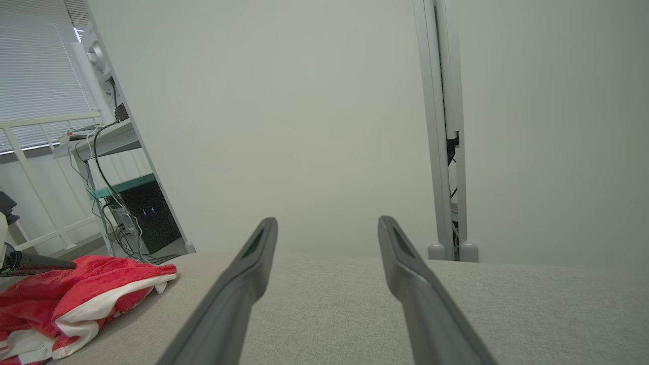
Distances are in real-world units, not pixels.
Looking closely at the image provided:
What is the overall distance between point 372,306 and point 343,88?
450 millimetres

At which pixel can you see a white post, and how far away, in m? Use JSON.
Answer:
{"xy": [441, 127], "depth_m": 0.518}

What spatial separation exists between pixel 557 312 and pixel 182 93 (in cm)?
93.4

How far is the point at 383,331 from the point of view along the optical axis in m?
0.252

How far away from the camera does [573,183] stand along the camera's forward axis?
0.451 m

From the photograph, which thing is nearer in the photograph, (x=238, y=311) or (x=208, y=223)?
(x=238, y=311)

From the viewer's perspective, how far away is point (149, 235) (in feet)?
5.400

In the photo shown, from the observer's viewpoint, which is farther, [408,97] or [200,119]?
[200,119]

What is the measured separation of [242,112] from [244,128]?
0.143 feet

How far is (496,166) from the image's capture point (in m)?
0.498

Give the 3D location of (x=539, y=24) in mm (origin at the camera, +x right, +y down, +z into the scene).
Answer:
(359, -262, 399)

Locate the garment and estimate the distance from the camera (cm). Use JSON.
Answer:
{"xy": [76, 294], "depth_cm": 33.4}

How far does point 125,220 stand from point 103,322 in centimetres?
156.9

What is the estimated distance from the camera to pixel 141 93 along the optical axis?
2.746ft

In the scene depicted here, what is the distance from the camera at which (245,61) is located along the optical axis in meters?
0.642

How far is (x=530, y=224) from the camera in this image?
50.6 centimetres

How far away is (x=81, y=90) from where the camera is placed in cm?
193.8

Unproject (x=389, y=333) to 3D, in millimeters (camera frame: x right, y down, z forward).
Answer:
(66, 153, 250)

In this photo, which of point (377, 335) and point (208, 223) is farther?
point (208, 223)
